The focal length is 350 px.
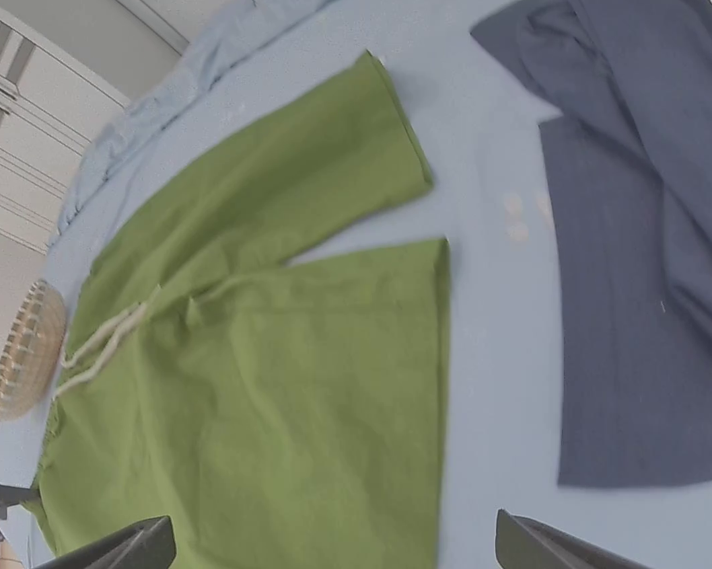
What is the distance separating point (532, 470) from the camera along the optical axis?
115 mm

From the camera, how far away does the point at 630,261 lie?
0.131m

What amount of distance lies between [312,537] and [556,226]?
0.613 feet

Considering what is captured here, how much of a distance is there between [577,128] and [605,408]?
149 millimetres

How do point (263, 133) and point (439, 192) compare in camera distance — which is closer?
point (439, 192)

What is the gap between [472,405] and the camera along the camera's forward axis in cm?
14.0

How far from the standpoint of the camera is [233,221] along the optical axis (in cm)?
27.4

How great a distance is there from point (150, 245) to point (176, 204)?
58 millimetres

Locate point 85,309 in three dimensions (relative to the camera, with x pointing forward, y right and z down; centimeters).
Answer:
(36.0, -33.6, 1.9)

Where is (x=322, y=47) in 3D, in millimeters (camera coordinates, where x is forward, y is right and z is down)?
(419, -37, -312)

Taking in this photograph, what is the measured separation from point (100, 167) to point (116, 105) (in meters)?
0.581

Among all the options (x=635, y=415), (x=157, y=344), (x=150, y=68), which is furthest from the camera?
(x=150, y=68)

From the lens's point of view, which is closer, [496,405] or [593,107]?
[496,405]

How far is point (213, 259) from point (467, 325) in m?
0.193

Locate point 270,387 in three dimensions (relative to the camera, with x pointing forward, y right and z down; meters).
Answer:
(0.181, -0.047, 0.056)

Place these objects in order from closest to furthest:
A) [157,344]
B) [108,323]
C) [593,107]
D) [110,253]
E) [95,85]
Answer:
[593,107]
[157,344]
[108,323]
[110,253]
[95,85]

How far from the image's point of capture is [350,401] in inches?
6.27

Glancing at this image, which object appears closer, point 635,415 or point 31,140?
point 635,415

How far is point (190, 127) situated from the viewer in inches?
22.16

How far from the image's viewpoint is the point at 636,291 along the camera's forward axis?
12.4cm

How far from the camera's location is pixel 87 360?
320 millimetres

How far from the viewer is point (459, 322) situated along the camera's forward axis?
161 millimetres

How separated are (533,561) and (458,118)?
9.66 inches
